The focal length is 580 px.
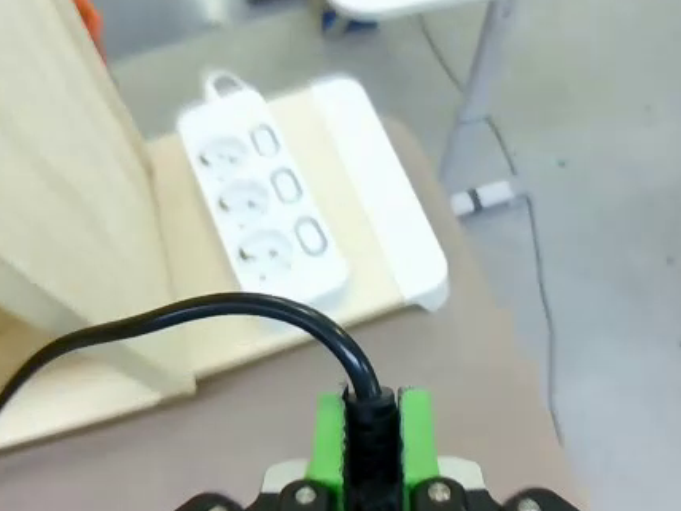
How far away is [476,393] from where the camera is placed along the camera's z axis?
428mm

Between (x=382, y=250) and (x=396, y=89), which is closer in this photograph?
(x=382, y=250)

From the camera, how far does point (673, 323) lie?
53.59 inches

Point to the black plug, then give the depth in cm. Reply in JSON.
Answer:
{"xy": [365, 436], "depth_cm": 13.4}

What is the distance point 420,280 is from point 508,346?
10.1cm

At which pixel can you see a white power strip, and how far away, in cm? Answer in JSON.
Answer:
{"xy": [263, 206], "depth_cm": 38.9}

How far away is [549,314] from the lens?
138.1 centimetres

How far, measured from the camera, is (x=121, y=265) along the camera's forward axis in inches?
11.26

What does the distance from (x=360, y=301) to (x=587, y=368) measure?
1.128m

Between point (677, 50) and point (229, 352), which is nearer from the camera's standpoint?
point (229, 352)

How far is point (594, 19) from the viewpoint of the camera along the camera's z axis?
179.8 centimetres

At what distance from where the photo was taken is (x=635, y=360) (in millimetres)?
1326

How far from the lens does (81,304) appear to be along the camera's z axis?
0.207 m

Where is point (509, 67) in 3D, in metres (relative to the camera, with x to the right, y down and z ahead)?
(0.526, -0.591, 1.688)

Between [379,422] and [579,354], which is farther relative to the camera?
[579,354]

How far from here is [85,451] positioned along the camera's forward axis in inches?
16.11

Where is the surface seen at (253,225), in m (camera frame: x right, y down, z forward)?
(-0.058, -0.020, 0.383)

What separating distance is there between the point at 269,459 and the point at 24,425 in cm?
18.3

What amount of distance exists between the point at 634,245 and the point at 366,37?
1.044 meters
